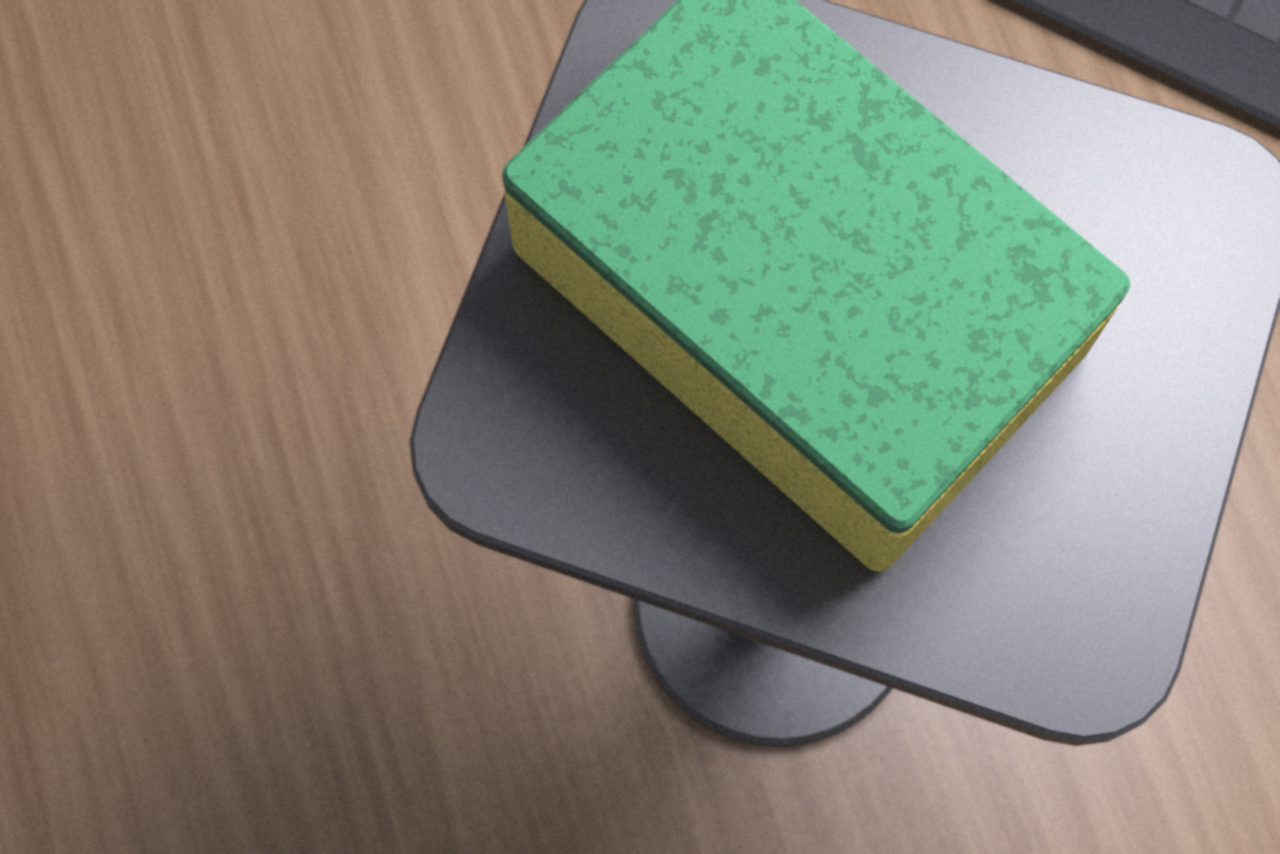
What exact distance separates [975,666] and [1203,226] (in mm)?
102

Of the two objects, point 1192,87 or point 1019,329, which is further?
point 1192,87

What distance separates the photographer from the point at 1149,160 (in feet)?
1.327

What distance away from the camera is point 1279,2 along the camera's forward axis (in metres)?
0.698

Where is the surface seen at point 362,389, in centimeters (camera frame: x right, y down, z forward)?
(-9.3, -1.3, 67.0)

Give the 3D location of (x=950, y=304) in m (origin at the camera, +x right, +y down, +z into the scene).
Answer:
(0.055, -0.022, 0.357)

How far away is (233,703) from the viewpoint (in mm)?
639

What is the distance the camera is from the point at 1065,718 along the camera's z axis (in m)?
0.372

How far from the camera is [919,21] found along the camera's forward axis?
2.331 feet

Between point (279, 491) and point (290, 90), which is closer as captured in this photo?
point (279, 491)

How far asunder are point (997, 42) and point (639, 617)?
243 mm

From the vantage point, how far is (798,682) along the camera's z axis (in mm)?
633

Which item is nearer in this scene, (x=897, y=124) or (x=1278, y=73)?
(x=897, y=124)

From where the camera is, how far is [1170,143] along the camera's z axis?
15.97 inches

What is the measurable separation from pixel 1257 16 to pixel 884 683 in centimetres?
40.7

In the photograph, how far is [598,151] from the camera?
0.365 metres

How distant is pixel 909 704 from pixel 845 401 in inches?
12.08

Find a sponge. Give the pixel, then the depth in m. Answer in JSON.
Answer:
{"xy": [809, 262], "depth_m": 0.359}
